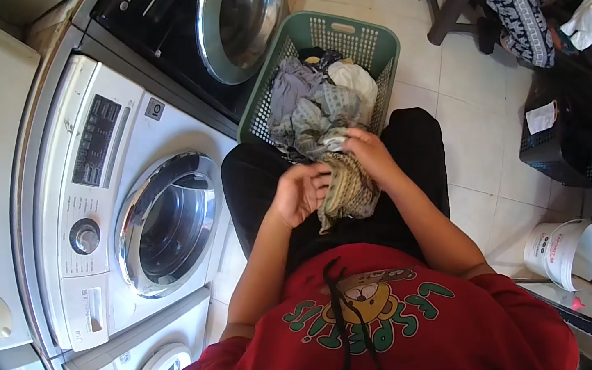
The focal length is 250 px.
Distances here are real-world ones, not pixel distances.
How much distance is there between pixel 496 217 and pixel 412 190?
954 mm

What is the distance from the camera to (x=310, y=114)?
2.503 ft

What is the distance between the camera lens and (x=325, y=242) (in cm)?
40.5

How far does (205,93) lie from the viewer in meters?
0.676

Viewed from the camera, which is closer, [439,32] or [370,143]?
[370,143]

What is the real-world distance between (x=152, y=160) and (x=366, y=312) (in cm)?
49.6

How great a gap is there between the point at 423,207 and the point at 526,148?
102.5cm

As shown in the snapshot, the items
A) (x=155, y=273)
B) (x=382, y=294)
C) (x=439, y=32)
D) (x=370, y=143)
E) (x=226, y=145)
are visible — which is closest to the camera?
(x=382, y=294)

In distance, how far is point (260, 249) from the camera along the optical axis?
37.7 cm

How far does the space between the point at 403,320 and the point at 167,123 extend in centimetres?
55.1

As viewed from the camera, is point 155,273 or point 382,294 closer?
point 382,294

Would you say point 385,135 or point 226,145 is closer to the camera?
point 385,135

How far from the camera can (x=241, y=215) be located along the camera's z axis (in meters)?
0.563

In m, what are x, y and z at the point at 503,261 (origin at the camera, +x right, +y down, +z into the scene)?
(0.975, 0.409, 0.875)

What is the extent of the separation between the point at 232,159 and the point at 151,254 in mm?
374

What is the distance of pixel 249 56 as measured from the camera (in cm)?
75.7

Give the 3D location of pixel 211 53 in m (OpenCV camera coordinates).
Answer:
(-0.223, -0.323, 0.552)

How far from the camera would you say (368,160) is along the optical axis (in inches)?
14.25

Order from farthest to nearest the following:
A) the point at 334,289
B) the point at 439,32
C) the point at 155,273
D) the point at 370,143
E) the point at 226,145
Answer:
the point at 439,32, the point at 226,145, the point at 155,273, the point at 370,143, the point at 334,289

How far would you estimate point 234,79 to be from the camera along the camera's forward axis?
2.354 ft

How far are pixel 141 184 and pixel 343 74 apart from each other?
76.1 cm

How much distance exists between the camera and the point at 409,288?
0.224m

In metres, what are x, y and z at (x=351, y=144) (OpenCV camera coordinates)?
(0.085, -0.062, 0.380)
